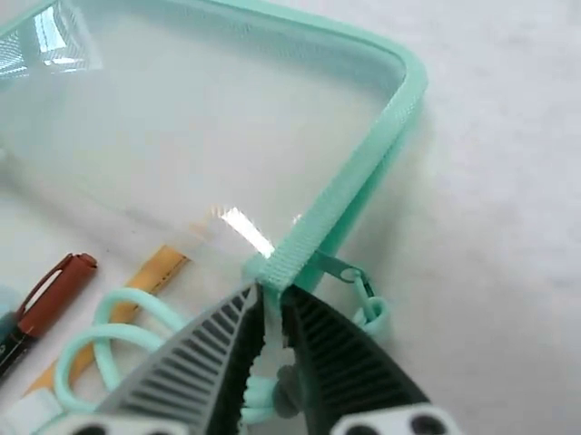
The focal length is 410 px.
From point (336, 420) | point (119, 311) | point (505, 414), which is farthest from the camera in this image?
point (119, 311)

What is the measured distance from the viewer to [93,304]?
19.5cm

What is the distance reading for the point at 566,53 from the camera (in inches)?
7.01

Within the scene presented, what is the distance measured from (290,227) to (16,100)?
0.203 meters

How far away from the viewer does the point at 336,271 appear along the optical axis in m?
0.145

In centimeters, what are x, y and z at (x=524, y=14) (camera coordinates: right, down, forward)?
(10.8, -9.5, 19.0)

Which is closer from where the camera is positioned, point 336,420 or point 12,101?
point 336,420

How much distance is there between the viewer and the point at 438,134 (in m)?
0.180

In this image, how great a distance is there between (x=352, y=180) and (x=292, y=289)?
47 mm

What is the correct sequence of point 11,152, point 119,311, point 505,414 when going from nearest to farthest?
point 505,414
point 119,311
point 11,152

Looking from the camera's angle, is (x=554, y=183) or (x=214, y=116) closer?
(x=554, y=183)

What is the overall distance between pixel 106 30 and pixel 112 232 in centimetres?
13.9

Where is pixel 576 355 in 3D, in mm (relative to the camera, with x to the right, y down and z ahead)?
(96, 46, 138)

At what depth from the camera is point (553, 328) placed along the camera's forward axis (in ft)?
0.469

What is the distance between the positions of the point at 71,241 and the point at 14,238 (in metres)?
0.037

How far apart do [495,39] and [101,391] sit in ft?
0.771

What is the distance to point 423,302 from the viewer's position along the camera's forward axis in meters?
0.157

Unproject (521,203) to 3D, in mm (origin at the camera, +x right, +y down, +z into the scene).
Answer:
(90, -6, 161)

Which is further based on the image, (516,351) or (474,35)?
(474,35)

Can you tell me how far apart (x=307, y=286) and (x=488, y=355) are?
2.70 inches

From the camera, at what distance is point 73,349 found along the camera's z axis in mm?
170

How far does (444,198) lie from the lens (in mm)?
169

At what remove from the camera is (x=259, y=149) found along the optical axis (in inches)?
7.89
